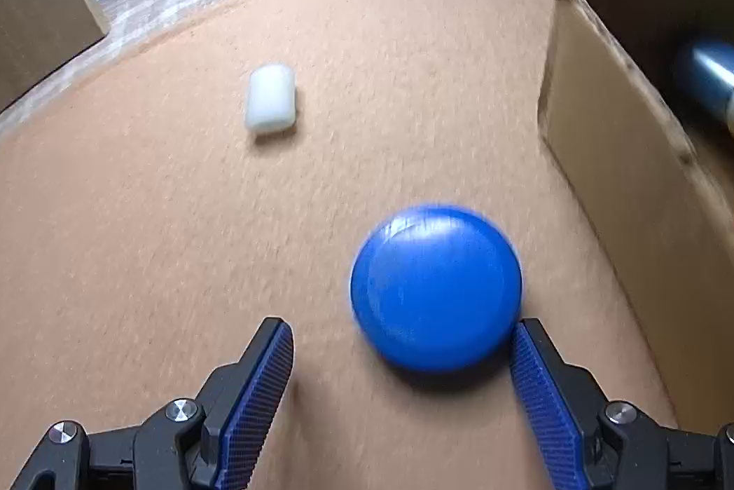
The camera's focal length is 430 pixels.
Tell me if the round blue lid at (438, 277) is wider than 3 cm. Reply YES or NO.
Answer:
YES
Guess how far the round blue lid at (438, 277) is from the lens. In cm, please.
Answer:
12.3 cm
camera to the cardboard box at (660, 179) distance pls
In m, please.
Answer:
0.082 m
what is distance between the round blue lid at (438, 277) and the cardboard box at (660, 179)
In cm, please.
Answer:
6.6 cm
